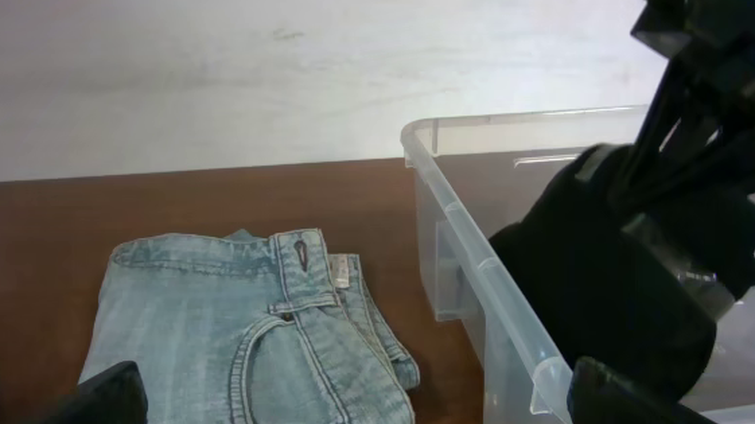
How much more must the gripper move forward for its fingers to be level with the container seen at 486,160?
~28.0 cm.
Am I to the right of the container seen at 486,160, meaning I should slide left? Reply YES or NO.
NO.
